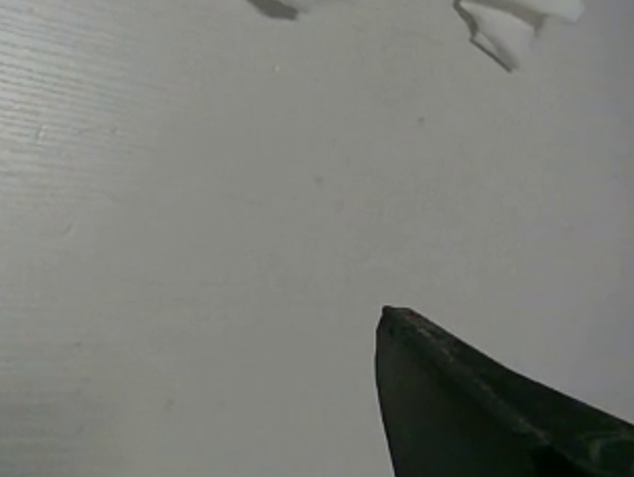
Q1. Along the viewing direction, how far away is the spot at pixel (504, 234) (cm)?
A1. Close to 45.4 centimeters.

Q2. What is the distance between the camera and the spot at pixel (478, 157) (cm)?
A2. Roughly 43.9 centimeters from the viewpoint.

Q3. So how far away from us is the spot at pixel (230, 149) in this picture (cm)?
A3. I'd say 34.5 centimeters.

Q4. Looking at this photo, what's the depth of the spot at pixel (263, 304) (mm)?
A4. The depth is 358 millimeters.

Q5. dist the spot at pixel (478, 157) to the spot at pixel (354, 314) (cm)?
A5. Looks like 11.2 centimeters.

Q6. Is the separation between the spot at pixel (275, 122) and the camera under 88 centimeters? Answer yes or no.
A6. yes

